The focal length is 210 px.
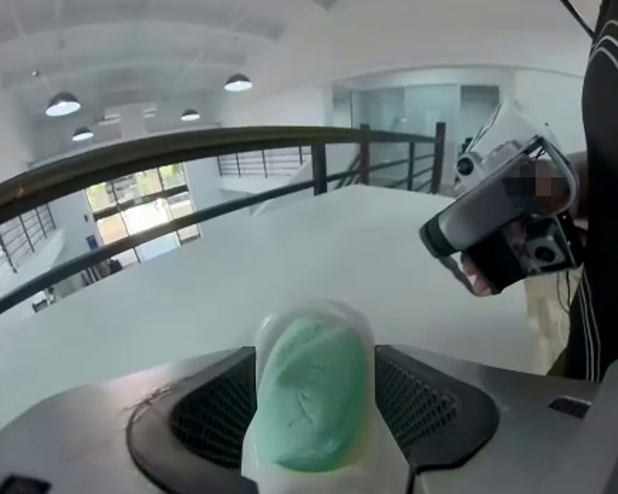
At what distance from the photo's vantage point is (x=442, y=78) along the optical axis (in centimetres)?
416.3

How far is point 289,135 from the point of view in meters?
0.829

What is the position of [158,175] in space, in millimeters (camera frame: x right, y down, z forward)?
(-5385, -2551, 6582)

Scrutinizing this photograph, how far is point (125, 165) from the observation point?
0.445 meters

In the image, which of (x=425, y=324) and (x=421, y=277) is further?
(x=421, y=277)

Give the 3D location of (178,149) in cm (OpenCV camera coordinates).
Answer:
(-37.5, -27.8, 53.1)

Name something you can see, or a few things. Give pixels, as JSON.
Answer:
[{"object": "soap", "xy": [311, 388]}]

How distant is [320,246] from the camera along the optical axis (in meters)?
0.522

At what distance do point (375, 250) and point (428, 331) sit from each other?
246mm

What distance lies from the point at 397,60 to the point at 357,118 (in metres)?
2.952

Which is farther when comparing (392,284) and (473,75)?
(473,75)

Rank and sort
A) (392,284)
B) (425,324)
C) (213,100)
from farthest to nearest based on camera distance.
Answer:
(213,100) > (392,284) > (425,324)

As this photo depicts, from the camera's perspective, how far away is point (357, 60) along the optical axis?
12.235 ft

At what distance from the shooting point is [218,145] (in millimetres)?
621

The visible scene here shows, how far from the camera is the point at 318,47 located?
3.984m

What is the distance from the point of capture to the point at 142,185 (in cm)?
632.1

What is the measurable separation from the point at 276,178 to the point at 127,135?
493.4 centimetres

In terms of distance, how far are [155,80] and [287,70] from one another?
3.958 m
